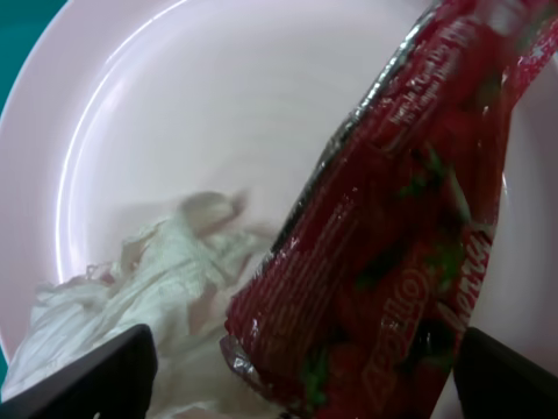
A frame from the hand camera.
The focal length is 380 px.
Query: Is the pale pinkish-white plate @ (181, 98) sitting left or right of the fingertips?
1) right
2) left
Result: 2)
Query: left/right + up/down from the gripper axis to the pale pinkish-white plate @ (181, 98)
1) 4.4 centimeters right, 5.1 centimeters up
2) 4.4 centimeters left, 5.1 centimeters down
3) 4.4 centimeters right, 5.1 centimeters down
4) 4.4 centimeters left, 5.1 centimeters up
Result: 4)
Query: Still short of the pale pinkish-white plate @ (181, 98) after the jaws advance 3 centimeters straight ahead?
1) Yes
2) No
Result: 1)
